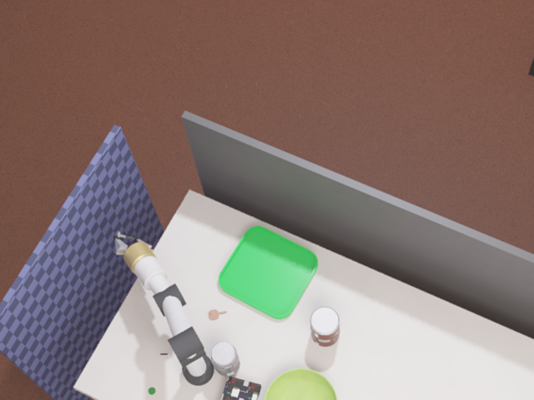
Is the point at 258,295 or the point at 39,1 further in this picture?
the point at 39,1

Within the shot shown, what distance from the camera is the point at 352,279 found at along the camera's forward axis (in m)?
2.56

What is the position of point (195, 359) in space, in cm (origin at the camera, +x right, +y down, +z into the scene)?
(-16.9, 37.9, 229.8)

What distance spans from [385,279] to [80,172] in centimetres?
144.0

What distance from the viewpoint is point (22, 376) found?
10.607ft

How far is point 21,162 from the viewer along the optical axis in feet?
11.75

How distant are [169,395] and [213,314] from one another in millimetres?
236

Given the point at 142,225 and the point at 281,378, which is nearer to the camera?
the point at 281,378

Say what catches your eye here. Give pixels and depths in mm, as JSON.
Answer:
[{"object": "tray", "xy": [268, 272], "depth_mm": 2580}, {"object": "jar", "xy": [225, 358], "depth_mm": 2381}]

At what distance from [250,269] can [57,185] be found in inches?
47.76

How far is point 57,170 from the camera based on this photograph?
3.56 metres

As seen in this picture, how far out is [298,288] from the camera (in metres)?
2.55

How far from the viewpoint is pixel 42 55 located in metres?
3.78

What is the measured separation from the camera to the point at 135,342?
252.4 cm

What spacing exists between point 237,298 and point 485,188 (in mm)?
1241

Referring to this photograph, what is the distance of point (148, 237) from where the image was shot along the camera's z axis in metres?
3.09

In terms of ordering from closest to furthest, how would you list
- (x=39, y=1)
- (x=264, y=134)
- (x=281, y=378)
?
(x=281, y=378) → (x=264, y=134) → (x=39, y=1)

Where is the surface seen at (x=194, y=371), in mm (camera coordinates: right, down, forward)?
(-178, 423, 2394)
